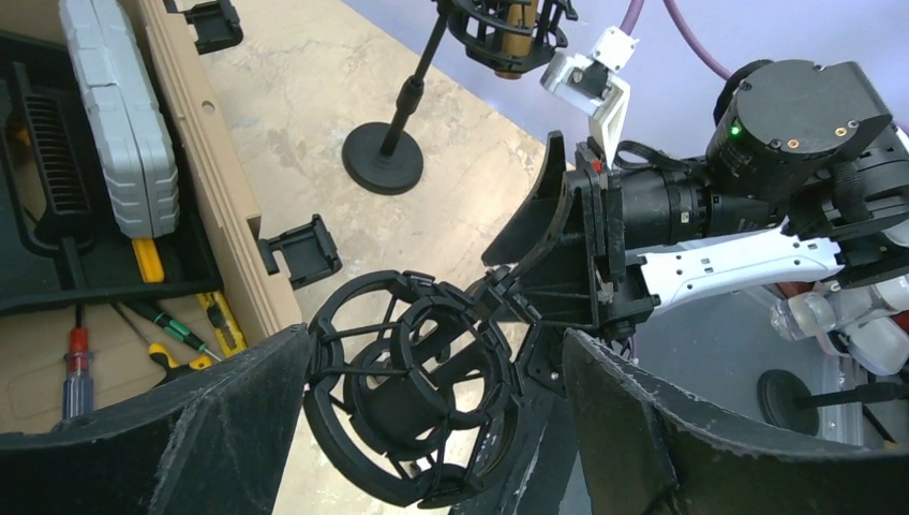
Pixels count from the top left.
1. Laying a cloth over one half of the frame, right or left, which half leaves the screwdriver at pixel (146, 310) covered?
left
2. After a vertical cut through the gripper's center, which piece, right or left, should I keep to hold on to the screwdriver at pixel (146, 310)?
left
